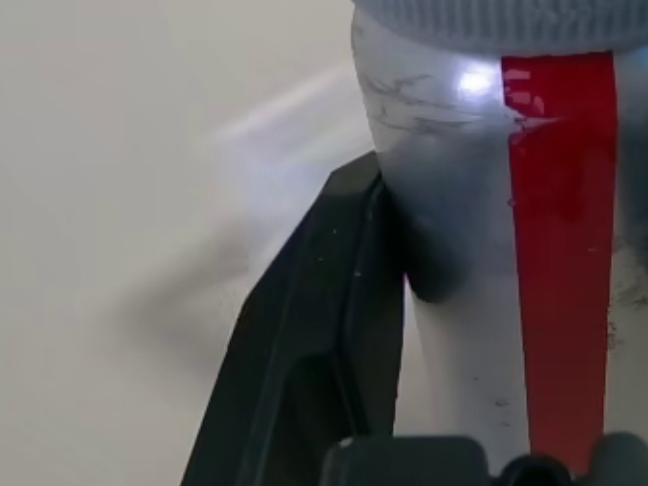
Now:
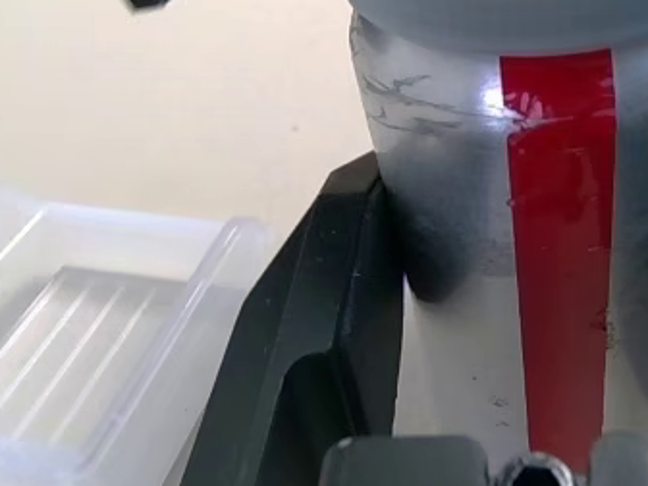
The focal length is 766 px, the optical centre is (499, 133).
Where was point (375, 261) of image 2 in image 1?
on the gripper
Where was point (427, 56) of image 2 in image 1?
moved
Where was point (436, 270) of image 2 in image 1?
on the gripper
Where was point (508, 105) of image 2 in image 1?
moved
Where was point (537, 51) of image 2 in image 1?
moved
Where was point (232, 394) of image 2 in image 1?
on the gripper
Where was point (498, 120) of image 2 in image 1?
moved
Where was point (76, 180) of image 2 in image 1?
hidden
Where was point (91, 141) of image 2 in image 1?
hidden
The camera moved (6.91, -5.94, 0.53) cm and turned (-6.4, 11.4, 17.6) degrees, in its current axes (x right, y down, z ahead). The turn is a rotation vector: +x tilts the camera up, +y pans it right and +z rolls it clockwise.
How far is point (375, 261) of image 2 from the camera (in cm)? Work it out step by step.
Same point in image 1: it moves with the camera, so can't triangulate
Depth ≈ 9.8 cm
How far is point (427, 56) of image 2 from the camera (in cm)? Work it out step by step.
Same point in image 1: it moved, so can't triangulate
Depth ≈ 8.2 cm
